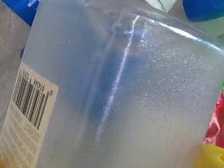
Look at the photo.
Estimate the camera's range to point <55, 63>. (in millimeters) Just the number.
79
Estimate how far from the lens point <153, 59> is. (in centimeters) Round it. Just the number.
7
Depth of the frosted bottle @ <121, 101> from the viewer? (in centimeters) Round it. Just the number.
7
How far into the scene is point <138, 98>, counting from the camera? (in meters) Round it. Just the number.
0.08
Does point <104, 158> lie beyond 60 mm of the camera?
Yes.
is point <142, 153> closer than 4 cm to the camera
No.
